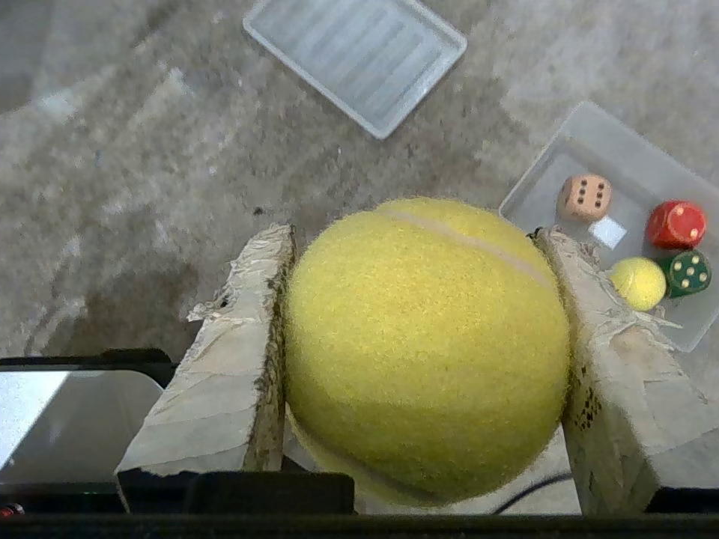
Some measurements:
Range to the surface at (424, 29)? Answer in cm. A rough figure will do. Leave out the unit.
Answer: 66
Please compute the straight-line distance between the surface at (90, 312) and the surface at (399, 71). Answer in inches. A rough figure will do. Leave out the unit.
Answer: 21
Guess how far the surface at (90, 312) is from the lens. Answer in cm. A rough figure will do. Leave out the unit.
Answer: 66
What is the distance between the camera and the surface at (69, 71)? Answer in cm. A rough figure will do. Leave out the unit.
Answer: 71
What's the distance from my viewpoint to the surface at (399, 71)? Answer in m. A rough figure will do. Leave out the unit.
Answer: 0.65
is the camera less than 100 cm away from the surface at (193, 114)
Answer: yes
